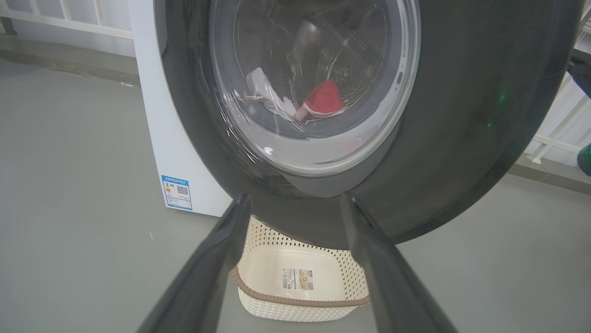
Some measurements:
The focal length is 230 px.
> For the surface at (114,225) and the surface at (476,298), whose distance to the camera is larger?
Comparing the surface at (114,225) with the surface at (476,298), the object at greater depth is the surface at (476,298).
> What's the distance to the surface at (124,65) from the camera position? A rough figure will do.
The distance from the camera to the surface at (124,65) is 104 centimetres.
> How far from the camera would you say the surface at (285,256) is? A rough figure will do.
Measured from the camera, the surface at (285,256) is 56 centimetres away.
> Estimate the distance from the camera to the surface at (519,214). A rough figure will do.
Relative to the camera, the surface at (519,214) sits at a depth of 100 centimetres.
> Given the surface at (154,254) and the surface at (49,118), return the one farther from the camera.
In terms of distance to the camera, between the surface at (154,254) and the surface at (49,118) the larger belongs to the surface at (49,118).
